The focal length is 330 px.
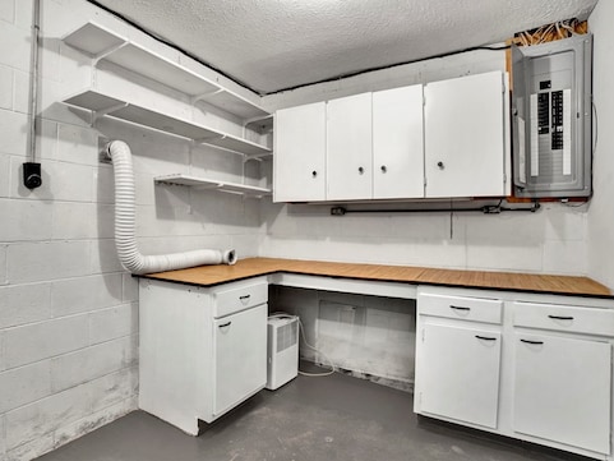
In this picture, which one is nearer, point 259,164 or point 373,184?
point 373,184

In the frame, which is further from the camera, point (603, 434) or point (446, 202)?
point (446, 202)

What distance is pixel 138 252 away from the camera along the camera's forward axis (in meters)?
2.00

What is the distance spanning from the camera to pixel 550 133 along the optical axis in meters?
2.31

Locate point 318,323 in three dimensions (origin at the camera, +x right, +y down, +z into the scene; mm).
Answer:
(97, 896, 3153)

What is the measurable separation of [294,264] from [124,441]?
169 cm

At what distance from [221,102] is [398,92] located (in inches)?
57.7

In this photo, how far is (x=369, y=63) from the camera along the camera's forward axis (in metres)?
2.88

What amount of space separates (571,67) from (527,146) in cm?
54

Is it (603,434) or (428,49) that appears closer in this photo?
(603,434)

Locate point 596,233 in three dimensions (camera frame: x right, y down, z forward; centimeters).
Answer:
(175, 2, 212)

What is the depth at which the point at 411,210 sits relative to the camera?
281 cm

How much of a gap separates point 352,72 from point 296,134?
0.81m

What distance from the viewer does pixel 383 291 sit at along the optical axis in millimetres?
2285

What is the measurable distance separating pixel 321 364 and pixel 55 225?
2.42m

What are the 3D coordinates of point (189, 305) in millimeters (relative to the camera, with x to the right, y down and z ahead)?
(-724, 461, 1952)

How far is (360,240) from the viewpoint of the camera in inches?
119

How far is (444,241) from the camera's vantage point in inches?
106

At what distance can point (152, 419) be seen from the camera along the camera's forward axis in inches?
82.0

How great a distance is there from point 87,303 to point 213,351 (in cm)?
84

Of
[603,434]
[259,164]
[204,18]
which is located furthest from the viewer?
[259,164]

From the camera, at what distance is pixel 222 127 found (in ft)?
9.83

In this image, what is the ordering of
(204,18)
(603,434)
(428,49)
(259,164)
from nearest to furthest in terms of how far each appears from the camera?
(603,434), (204,18), (428,49), (259,164)
